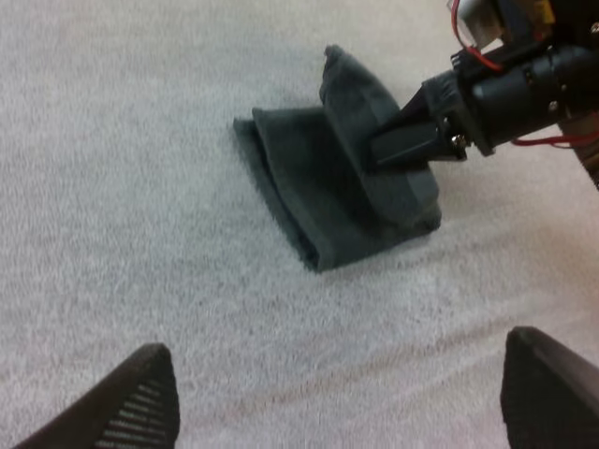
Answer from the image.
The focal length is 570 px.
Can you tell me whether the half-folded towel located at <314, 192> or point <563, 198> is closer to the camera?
The half-folded towel located at <314, 192>
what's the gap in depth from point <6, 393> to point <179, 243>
90 mm
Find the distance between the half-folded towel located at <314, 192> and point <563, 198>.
332 mm
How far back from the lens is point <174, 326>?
358 mm
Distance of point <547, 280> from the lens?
556 mm
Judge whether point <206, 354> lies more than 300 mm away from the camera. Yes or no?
Yes
